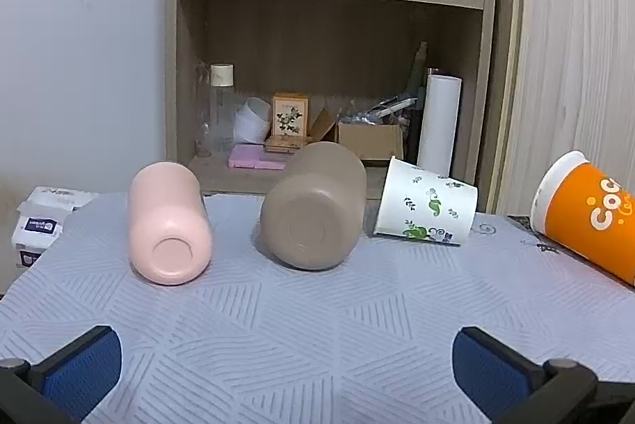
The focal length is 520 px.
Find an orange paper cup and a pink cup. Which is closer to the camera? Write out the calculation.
Orange paper cup: pixel (606, 223), depth ≈ 38.1 cm
Pink cup: pixel (167, 233), depth ≈ 33.8 cm
Comparison: 33.8 < 38.1
Closer to the camera: pink cup
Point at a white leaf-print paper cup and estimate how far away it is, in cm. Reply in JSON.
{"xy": [428, 211], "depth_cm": 41.8}
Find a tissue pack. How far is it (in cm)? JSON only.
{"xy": [42, 223], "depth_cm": 92.5}
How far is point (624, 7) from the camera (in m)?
0.61
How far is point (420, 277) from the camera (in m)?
0.39
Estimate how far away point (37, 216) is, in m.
0.94
